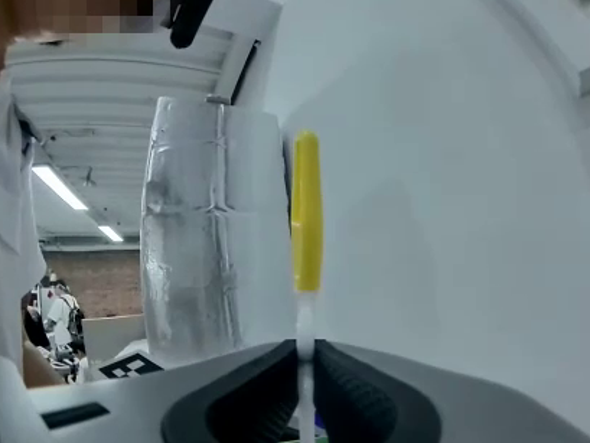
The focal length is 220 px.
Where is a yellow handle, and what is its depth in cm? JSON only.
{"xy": [307, 185], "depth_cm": 11.4}
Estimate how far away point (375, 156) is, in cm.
37.8
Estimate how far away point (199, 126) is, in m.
0.517
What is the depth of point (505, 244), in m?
0.209
